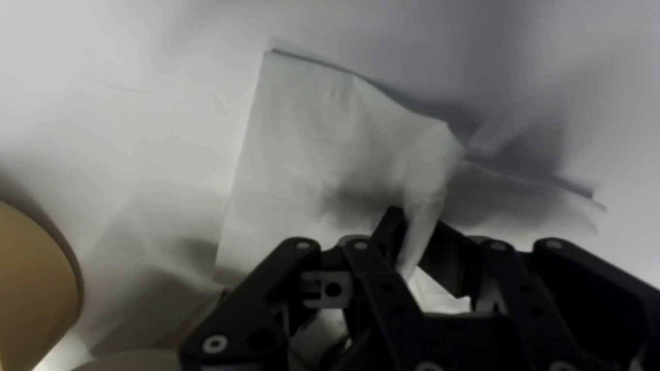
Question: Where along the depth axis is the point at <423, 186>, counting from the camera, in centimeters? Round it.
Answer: 16

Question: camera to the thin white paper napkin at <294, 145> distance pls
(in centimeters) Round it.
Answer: 16

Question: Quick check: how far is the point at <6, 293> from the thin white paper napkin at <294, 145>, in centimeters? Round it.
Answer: 13

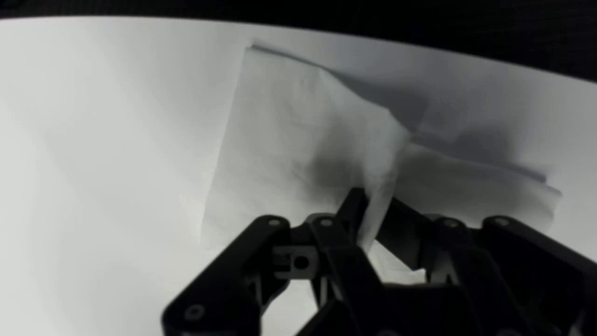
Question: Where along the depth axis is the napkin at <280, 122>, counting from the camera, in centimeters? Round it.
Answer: 16

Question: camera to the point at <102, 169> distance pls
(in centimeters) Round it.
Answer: 19

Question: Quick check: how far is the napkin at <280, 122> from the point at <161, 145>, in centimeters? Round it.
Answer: 7

